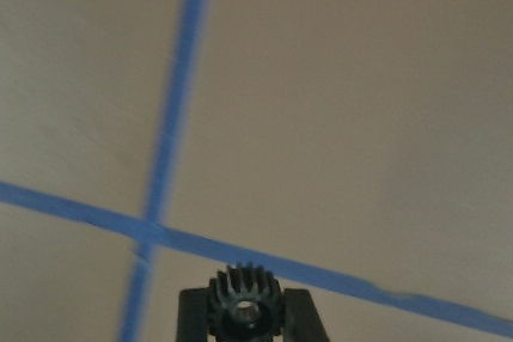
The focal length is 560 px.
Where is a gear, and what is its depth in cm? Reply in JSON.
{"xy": [244, 292], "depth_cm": 14.2}
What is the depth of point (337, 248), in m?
0.256
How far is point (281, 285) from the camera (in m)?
0.261
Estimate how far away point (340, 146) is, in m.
0.246
